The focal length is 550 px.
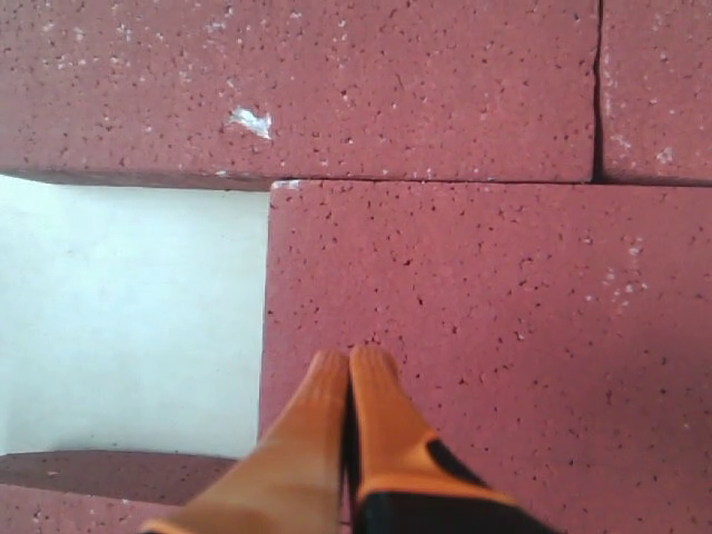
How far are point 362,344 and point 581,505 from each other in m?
0.088

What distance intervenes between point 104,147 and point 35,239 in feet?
0.294

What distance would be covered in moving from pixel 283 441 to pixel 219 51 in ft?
0.554

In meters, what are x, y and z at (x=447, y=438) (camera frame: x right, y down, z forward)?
(0.032, 0.067, 0.188)

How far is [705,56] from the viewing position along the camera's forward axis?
181 mm

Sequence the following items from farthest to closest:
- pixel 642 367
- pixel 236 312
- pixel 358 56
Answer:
pixel 236 312 > pixel 358 56 > pixel 642 367

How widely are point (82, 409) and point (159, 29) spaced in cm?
17.7

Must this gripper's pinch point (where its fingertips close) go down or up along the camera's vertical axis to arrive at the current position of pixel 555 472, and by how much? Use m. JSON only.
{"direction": "down", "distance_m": 0.043}

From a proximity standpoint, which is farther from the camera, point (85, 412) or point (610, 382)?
point (85, 412)

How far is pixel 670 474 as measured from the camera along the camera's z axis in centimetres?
17.7

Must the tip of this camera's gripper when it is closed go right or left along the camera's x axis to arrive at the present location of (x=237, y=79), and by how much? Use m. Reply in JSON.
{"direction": "left", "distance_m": 0.043}

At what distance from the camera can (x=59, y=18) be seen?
0.220m

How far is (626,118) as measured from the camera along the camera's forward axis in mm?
184

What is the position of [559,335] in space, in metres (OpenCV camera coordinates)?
(0.068, 0.030, 0.184)

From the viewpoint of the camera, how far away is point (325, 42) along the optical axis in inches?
7.94

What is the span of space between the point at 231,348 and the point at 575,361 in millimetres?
148

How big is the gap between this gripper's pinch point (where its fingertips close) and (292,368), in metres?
0.082

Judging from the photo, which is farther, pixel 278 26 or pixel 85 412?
pixel 85 412

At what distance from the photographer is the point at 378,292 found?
0.636ft

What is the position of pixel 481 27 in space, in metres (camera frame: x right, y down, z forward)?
(0.044, -0.076, 0.193)

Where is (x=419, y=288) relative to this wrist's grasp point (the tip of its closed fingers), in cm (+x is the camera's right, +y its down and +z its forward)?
(2.3, -1.6, 7.2)

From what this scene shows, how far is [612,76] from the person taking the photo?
0.606 feet

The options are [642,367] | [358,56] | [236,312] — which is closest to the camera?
[642,367]

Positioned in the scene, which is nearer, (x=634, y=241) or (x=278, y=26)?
(x=634, y=241)

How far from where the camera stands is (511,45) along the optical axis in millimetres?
191

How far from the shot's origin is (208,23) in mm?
210

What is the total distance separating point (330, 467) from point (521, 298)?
129 millimetres
